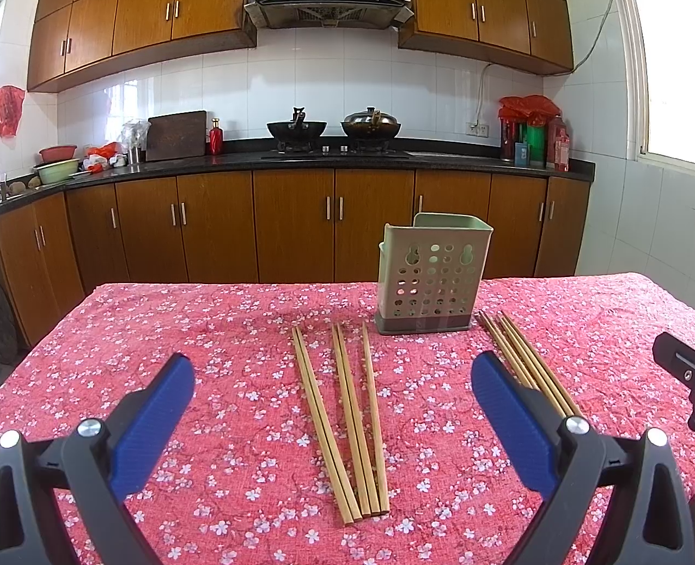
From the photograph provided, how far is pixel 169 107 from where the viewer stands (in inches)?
67.64

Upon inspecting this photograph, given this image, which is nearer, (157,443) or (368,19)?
(157,443)

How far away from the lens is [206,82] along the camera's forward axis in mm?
1684

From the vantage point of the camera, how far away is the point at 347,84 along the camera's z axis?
1.784 m

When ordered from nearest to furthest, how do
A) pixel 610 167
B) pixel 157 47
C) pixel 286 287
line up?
pixel 286 287 → pixel 157 47 → pixel 610 167

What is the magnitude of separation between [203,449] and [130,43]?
205.2cm

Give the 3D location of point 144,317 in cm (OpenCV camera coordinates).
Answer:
(-29.4, 5.4, 42.3)

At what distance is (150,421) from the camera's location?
0.252 ft

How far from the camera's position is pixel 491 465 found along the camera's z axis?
233 mm

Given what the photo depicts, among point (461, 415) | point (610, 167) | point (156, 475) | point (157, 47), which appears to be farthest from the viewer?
point (610, 167)

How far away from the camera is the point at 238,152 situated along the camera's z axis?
72.79 inches

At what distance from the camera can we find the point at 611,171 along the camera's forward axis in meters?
1.387

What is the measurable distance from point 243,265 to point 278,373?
1.346 meters

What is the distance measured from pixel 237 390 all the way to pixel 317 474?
0.123 metres

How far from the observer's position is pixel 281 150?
1.660 meters

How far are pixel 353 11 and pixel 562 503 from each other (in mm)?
2005

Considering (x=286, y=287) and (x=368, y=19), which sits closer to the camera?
(x=286, y=287)

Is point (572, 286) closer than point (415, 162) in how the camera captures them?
Yes

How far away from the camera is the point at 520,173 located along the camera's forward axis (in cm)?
152.8

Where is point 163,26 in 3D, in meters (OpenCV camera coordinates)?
(-0.984, -1.368, 1.201)

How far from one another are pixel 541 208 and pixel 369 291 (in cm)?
156.9

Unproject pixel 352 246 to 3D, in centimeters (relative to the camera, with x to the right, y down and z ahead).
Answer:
(2.3, -17.2, 161.5)

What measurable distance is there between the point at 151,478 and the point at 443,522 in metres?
0.225
